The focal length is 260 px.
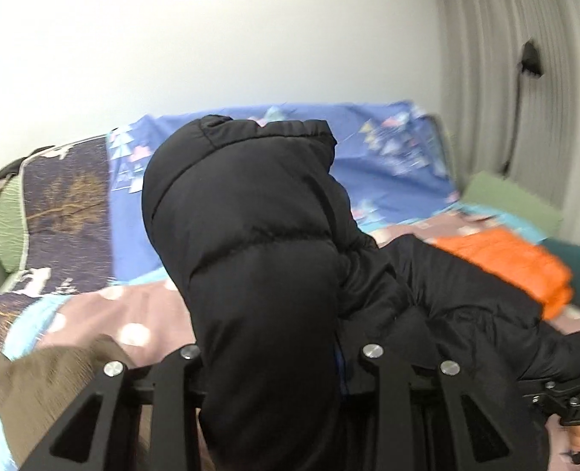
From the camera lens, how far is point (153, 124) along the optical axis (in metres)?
0.744

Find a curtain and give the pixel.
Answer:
[493, 71]

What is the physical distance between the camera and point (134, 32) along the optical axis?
0.616 metres

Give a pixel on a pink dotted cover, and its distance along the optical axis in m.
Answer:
(118,313), 0.467 m

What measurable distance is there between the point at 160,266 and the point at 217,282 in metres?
0.646

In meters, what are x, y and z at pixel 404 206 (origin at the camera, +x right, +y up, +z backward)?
(0.487, 0.122, -1.032)

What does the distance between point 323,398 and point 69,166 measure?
3.333 feet

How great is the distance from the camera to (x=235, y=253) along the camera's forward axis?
0.080 m

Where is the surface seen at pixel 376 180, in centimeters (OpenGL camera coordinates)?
(35.8, 22.5, -102.9)

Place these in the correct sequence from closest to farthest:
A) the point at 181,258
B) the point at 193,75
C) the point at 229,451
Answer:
1. the point at 229,451
2. the point at 181,258
3. the point at 193,75

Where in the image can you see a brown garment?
[50, 382]

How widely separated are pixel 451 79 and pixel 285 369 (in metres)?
1.715

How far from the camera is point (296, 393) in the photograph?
6.7 centimetres

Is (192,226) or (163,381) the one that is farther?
(192,226)

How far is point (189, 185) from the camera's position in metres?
0.090

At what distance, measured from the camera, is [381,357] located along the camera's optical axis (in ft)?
0.239

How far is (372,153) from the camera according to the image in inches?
40.19

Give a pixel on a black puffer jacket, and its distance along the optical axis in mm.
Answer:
(254, 242), 81 mm

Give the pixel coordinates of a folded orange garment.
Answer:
(511, 263)

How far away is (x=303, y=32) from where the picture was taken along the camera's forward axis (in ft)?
2.904

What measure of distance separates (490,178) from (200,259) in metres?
1.392

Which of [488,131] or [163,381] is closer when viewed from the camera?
[163,381]
